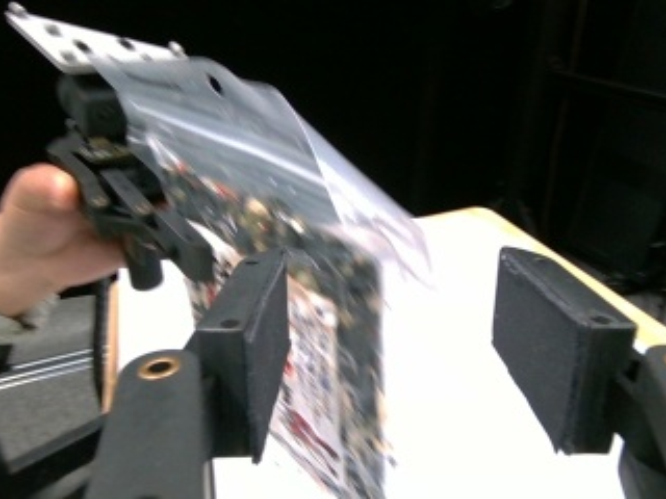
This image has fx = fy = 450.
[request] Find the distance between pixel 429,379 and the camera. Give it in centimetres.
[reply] 42.1 cm
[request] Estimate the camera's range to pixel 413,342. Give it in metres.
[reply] 0.466 m
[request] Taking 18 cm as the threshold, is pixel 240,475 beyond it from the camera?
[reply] yep
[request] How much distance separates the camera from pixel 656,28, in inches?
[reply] 52.0 in
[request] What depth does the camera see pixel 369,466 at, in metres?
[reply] 0.202 m
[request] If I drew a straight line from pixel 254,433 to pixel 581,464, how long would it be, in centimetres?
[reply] 36.8 cm
